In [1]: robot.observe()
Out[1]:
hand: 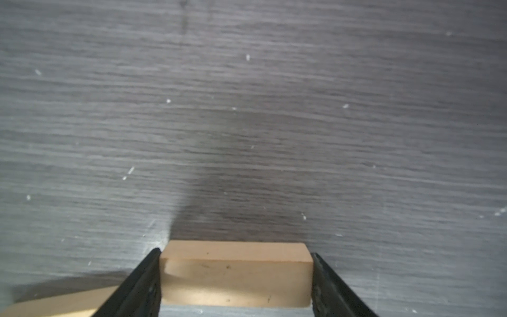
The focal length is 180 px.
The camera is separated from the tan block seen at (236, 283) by 8.3 centimeters.
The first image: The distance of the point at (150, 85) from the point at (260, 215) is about 8.5 centimeters.
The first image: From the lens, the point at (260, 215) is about 9.7 centimeters away.
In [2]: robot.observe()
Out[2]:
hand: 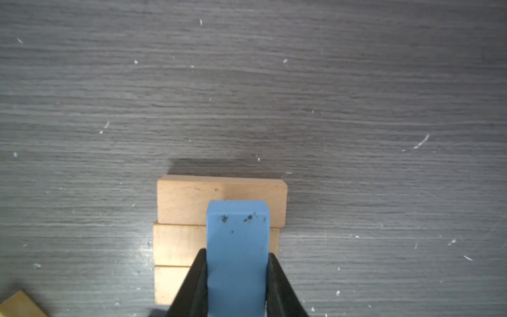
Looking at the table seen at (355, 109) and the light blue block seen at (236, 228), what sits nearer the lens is the light blue block.
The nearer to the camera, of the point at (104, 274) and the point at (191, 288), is the point at (191, 288).
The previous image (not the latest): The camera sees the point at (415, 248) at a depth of 9.6 centimeters.
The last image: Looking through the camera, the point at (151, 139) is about 11.0 centimeters away.
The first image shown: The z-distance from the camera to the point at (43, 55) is 8.9 centimeters.
